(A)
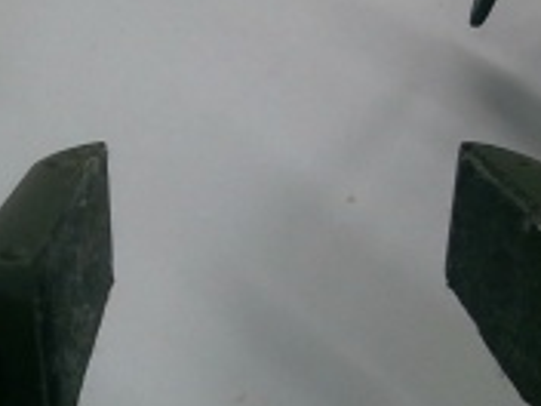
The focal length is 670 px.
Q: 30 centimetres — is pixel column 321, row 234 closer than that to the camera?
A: Yes
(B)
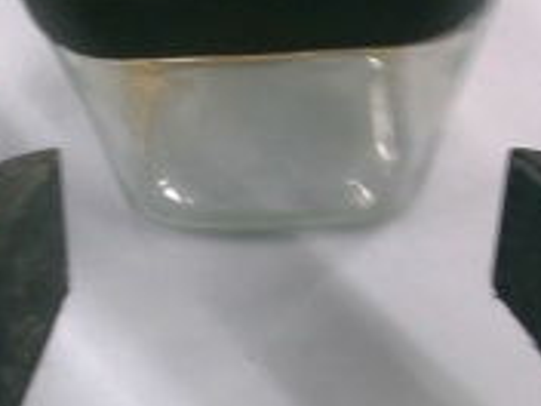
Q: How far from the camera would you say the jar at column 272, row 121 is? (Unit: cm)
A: 16.8 centimetres
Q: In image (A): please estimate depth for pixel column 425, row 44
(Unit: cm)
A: 20.8 centimetres
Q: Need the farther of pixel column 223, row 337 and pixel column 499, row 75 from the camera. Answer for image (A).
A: Pixel column 499, row 75
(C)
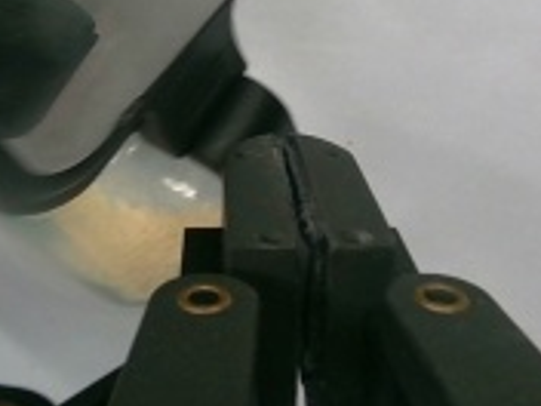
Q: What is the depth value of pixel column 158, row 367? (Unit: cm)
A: 6.0 centimetres
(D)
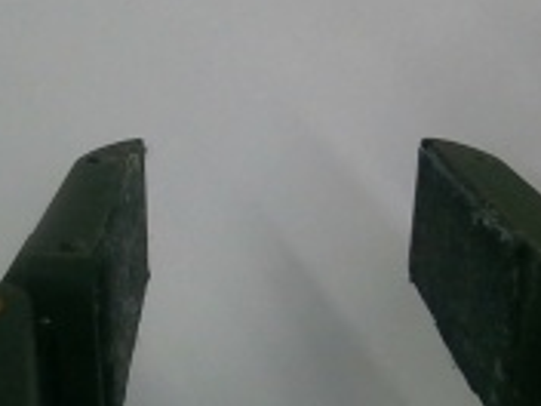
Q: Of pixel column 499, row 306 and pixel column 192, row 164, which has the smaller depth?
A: Pixel column 499, row 306
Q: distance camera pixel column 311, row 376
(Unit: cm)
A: 15.4 centimetres
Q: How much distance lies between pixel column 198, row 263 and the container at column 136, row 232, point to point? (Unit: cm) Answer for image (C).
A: 11.3 centimetres
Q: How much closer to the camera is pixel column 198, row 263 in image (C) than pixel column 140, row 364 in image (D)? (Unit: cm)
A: 7.2 centimetres
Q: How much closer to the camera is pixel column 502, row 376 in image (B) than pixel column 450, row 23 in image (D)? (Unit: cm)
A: 5.0 centimetres
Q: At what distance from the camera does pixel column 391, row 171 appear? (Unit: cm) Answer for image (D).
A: 17.3 centimetres
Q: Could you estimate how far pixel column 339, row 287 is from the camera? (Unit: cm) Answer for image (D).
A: 16.2 centimetres
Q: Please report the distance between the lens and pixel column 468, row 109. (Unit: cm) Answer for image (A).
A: 19.6 centimetres
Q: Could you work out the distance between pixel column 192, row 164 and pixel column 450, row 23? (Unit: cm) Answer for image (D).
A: 8.4 centimetres
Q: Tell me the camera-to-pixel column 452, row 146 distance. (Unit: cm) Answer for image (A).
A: 19.0 centimetres
